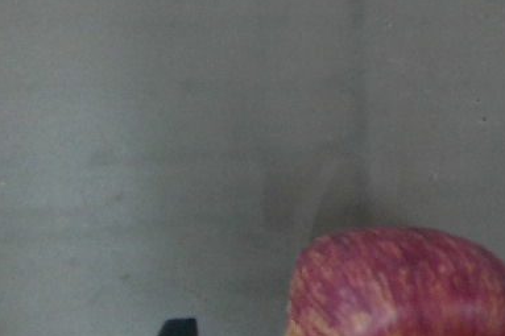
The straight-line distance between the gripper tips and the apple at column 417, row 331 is 4.6cm.
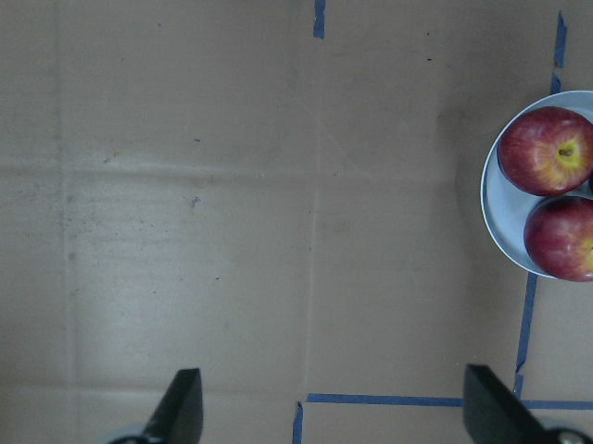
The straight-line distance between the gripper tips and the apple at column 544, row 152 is 30.3cm.
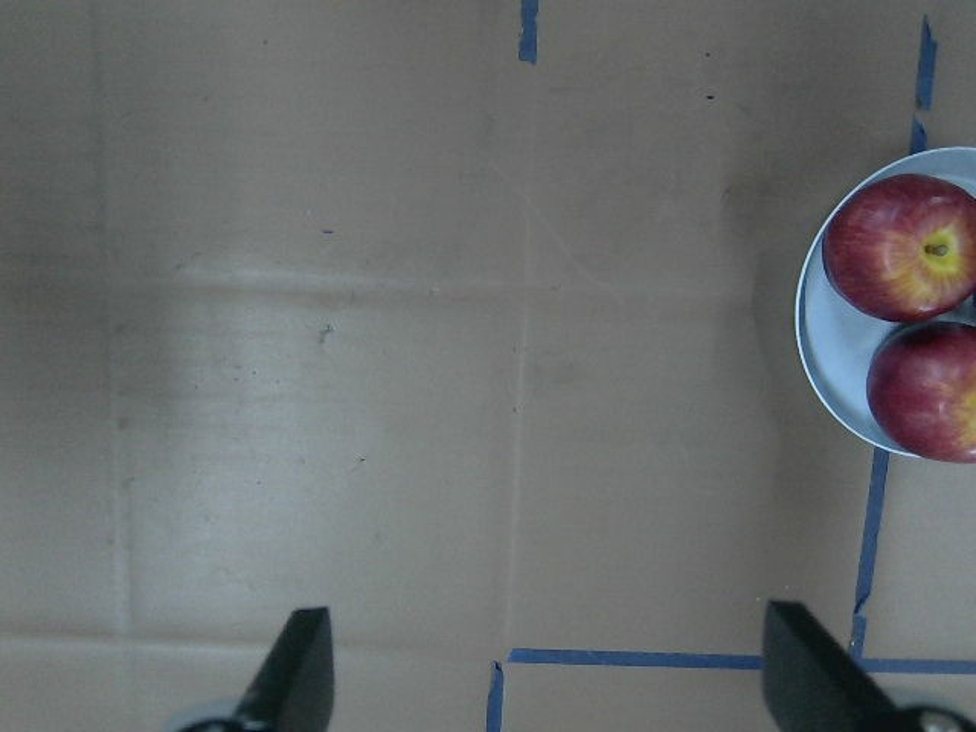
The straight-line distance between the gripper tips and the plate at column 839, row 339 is 34.2cm.
